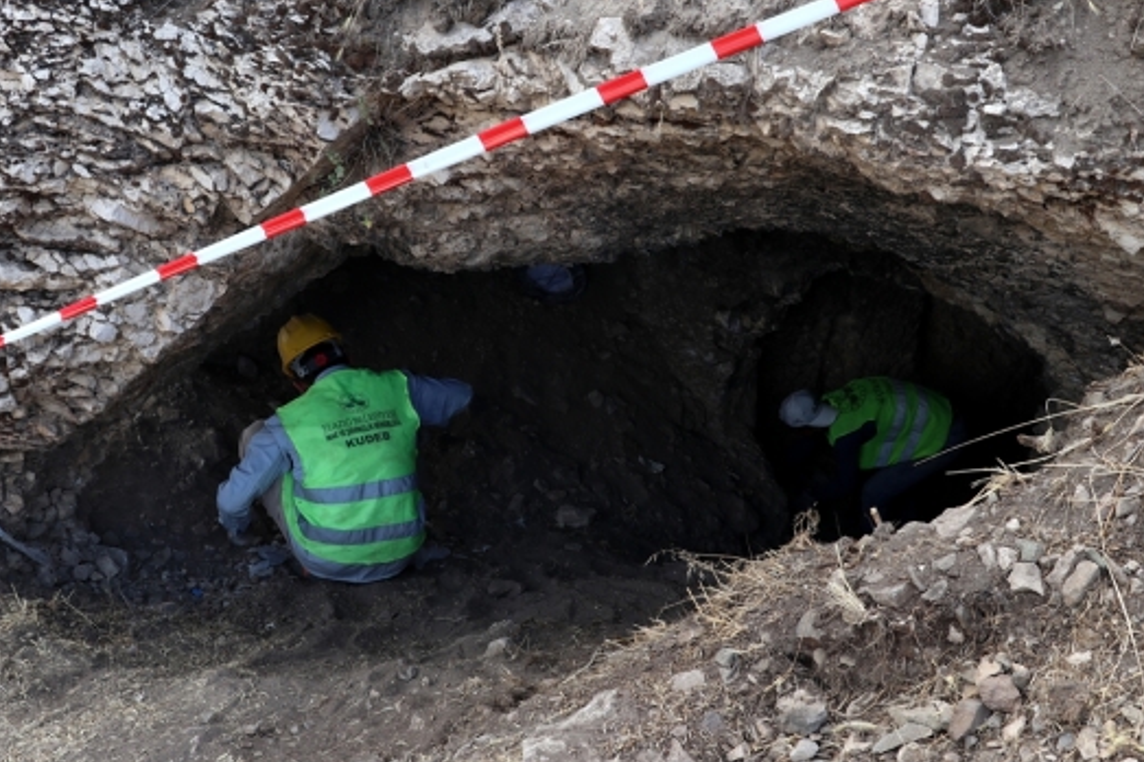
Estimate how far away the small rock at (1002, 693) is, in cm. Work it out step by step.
Endpoints: (977, 693), (1021, 693)
Actual size ≈ 10.3 cm
Apparent size = 1021 - 977 = 44 px
Focal length ≈ 1160 px
Distance = focal length × actual size / apparent size = 1160 × 10.3 / 44 = 271.5 cm
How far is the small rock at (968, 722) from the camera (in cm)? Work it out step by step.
Endpoints: (948, 734), (981, 702)
Actual size ≈ 11.1 cm
Apparent size = √((981 - 948)² + (734 - 702)²) = 46 px
Distance = focal length × actual size / apparent size = 1160 × 11.1 / 46 = 279.9 cm
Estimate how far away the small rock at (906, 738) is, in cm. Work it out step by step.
Endpoints: (872, 749), (931, 727)
Actual size ≈ 15.3 cm
Apparent size = √((931 - 872)² + (749 - 727)²) = 63 px
Distance = focal length × actual size / apparent size = 1160 × 15.3 / 63 = 281.7 cm
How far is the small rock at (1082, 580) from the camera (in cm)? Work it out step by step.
Endpoints: (1095, 561), (1063, 604)
Actual size ≈ 12.9 cm
Apparent size = √((1095 - 1063)² + (604 - 561)²) = 54 px
Distance = focal length × actual size / apparent size = 1160 × 12.9 / 54 = 277.1 cm
